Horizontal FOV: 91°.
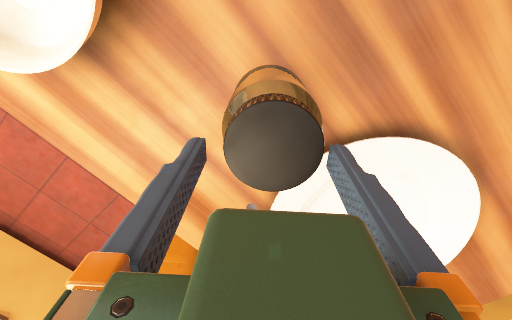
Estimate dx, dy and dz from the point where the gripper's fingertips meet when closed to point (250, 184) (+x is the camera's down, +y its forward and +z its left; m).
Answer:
(0.022, 0.004, 0.011)

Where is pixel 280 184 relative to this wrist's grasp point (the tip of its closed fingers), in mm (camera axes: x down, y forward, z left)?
(22, 3, -9)

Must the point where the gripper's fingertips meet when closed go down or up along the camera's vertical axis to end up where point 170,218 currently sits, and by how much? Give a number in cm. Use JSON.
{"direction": "down", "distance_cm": 2.9}

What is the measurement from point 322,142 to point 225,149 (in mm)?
61

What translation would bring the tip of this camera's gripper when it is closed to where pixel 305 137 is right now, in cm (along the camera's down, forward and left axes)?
(-0.9, -1.3, -2.3)

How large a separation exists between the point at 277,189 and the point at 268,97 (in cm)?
6.2

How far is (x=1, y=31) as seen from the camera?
8.86 inches

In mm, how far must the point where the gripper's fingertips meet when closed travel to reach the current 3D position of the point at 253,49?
127

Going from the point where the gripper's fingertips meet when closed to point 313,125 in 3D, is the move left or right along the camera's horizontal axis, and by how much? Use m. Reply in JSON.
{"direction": "right", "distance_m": 0.027}

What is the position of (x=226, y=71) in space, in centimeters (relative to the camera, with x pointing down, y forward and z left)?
(-8.9, 25.3, 3.0)

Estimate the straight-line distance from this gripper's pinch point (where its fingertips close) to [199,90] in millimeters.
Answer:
134

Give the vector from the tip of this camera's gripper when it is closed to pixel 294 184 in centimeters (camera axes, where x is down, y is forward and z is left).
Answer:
(2.2, 0.3, -1.9)

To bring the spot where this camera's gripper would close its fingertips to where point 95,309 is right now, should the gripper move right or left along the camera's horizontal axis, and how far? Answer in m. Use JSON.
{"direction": "left", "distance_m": 0.041}

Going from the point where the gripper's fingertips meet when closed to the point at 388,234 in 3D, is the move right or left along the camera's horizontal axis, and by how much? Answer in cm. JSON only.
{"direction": "right", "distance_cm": 4.1}

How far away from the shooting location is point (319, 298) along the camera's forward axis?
0.034 metres

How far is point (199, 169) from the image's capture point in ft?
0.491

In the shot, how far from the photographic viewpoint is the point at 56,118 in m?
0.281

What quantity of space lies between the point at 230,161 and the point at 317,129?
59mm

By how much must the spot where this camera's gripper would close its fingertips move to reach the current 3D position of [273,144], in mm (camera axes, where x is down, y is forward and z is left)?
(-5, -10, -4)

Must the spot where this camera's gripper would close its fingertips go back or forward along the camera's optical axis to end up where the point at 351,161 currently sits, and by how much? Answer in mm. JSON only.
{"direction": "back", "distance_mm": 26}
